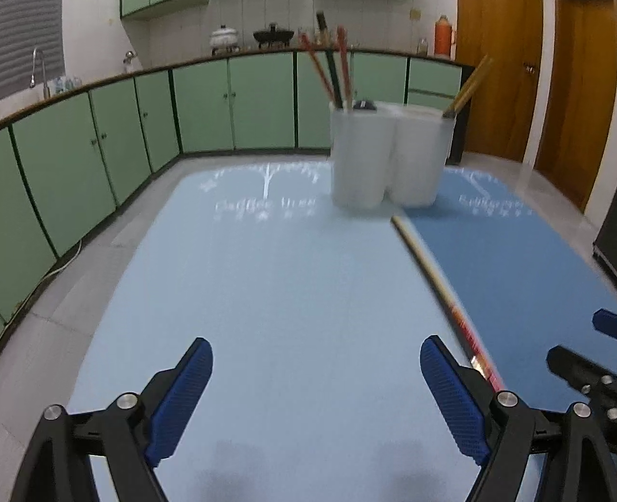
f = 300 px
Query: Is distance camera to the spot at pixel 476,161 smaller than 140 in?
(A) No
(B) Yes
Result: (B)
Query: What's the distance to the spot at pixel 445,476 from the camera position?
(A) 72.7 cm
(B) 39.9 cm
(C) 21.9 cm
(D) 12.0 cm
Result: (D)
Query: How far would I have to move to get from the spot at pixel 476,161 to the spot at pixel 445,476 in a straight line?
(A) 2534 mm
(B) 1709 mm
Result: (A)
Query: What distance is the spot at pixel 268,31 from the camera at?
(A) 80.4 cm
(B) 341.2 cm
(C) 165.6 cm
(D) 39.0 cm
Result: (C)
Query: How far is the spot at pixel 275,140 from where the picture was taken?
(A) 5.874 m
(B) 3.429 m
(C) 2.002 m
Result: (C)
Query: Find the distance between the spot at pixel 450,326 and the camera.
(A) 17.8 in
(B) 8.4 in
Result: (B)
